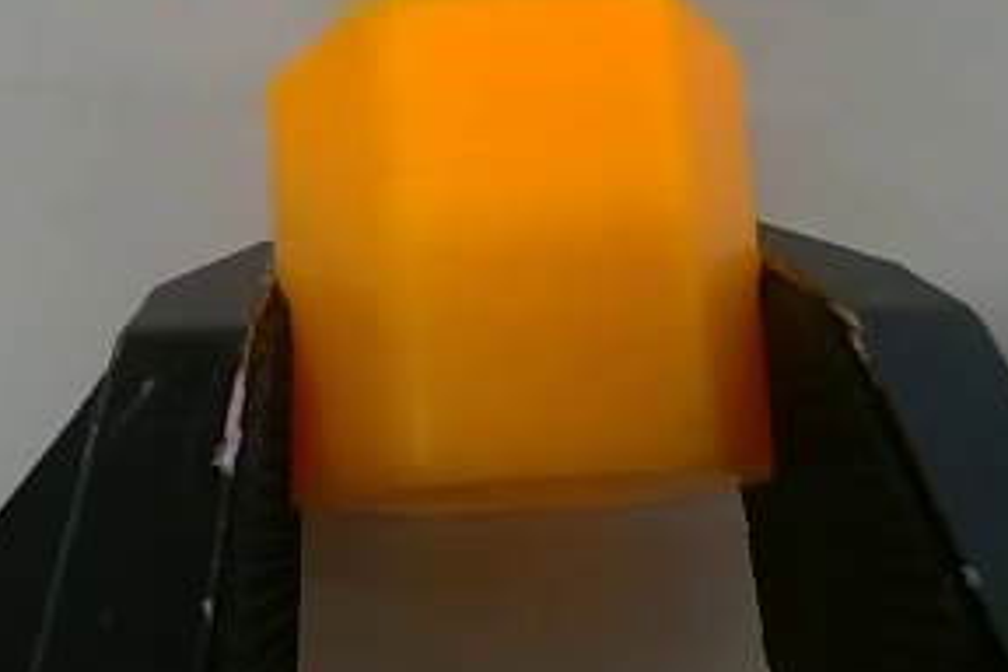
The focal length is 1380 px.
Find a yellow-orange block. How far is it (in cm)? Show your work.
Location: (512, 152)
Opposite edges: (277, 253), (755, 226)
Size in pixels = sqrt((755 - 277)^2 + (253 - 226)^2) = 479 px
Actual size: about 3.0 cm
Depth = focal length * actual size / size in pixels = 1380 * 3.0 / 479 = 8.6 cm
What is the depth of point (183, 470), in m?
0.07
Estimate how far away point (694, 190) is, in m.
0.08
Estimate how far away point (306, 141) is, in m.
0.09
